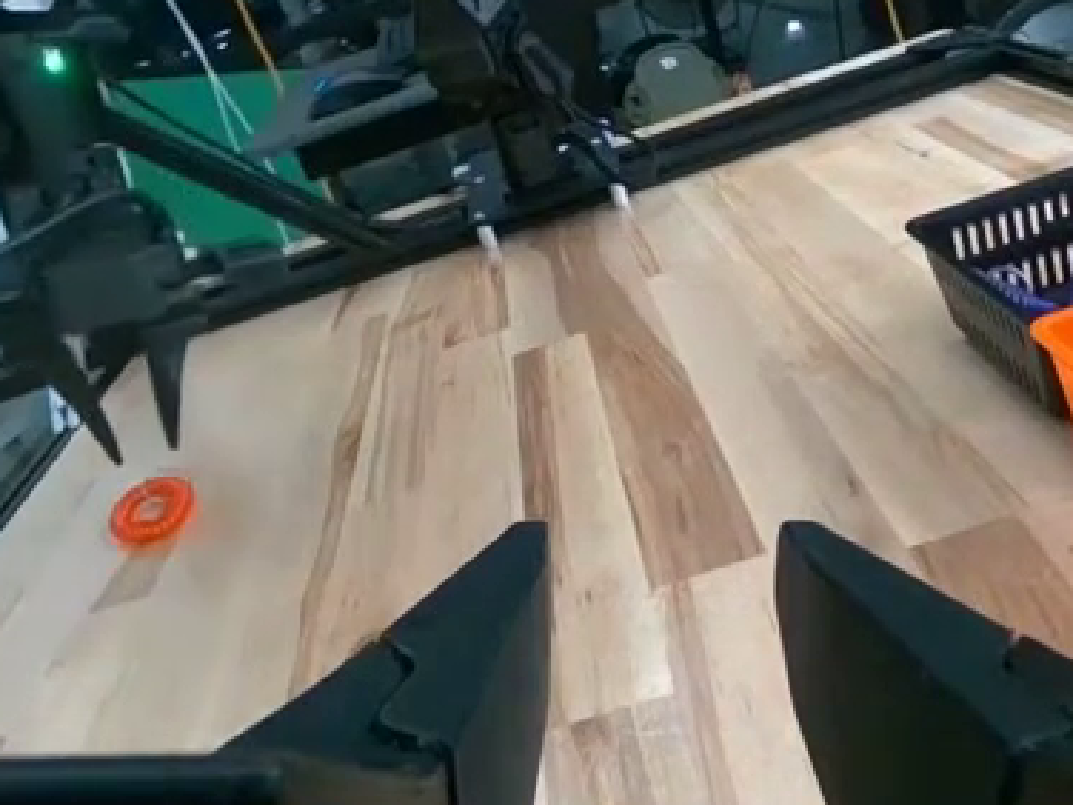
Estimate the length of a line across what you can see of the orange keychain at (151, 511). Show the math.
Physical span: about 4.6 cm
Opposite edges: (111, 532), (192, 491)
Span in the image = sqrt((192 - 111)^2 + (532 - 491)^2) = 91 px
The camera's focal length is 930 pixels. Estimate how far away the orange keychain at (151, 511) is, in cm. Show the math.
Depth = focal length * physical span / span in the image = 930 * 4.6 / 91 = 47.0 cm
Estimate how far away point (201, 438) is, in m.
0.564
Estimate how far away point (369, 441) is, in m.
0.499
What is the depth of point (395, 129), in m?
1.090
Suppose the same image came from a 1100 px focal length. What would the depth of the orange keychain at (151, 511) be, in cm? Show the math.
Depth = focal length * physical span / span in the image = 1100 * 4.6 / 91 = 55.6 cm
